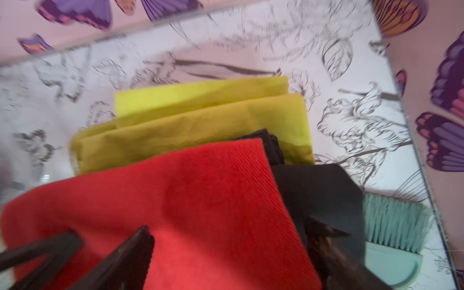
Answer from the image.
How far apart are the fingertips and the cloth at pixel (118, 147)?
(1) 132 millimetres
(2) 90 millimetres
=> 1
